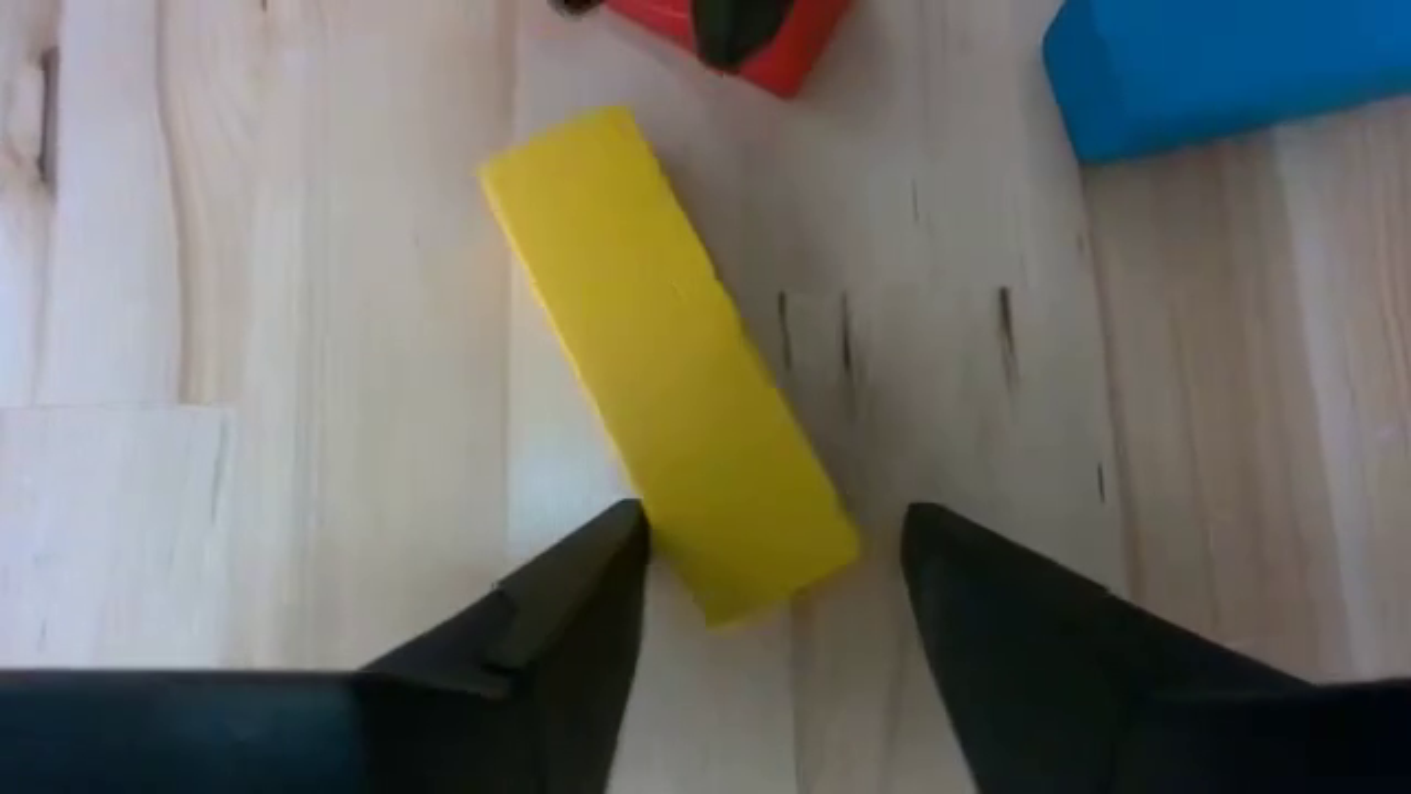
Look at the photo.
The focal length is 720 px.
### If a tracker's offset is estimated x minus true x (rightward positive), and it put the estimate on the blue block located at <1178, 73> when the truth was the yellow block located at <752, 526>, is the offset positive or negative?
positive

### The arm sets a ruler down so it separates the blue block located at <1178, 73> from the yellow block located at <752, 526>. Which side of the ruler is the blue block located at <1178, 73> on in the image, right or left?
right

